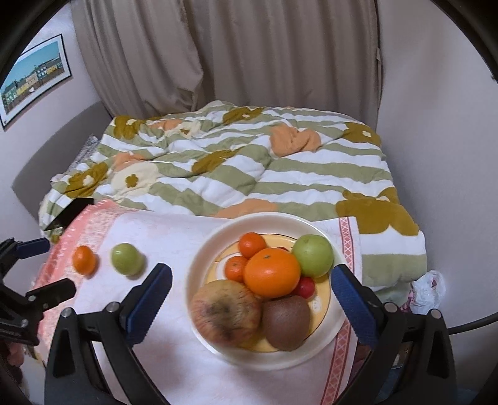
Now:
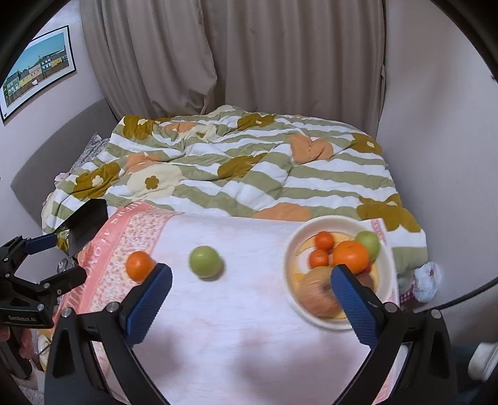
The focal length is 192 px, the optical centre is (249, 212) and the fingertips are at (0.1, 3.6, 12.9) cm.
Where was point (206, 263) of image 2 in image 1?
[121, 261]
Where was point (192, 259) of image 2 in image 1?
[113, 256]
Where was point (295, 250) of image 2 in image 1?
[217, 254]
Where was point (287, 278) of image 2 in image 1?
[188, 288]
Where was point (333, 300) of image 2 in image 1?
[219, 329]
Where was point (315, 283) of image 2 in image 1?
[201, 301]
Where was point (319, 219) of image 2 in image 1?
[248, 218]
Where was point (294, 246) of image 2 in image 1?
[213, 251]
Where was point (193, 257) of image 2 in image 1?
[113, 254]
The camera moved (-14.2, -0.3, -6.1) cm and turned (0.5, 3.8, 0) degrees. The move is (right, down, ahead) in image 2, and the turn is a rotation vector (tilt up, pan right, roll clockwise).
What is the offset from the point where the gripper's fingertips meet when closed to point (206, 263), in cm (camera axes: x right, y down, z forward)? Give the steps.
Same point in image 1: (121, 261)
Lens distortion: too large to triangulate
Depth by eye ≈ 28.3 cm
Right of the camera ≈ -6.7 cm
Down from the camera ≈ 7.9 cm
From the fingertips = (right, down, depth) - fingertips = (-6.7, 7.9, 28.3) - (0.1, 3.6, 12.9) = (-6.8, 4.3, 15.4) cm
Would the fingertips close on that exact spot? no
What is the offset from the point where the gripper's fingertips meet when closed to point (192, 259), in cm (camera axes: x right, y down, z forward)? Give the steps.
Same point in image 1: (113, 256)
Lens distortion: too large to triangulate
Depth by eye ≈ 28.7 cm
Right of the camera ≈ -9.0 cm
Down from the camera ≈ 7.5 cm
From the fingertips = (right, down, depth) - fingertips = (-9.0, 7.5, 28.7) - (0.1, 3.6, 12.9) = (-9.1, 3.9, 15.8) cm
Would the fingertips close on that exact spot? no
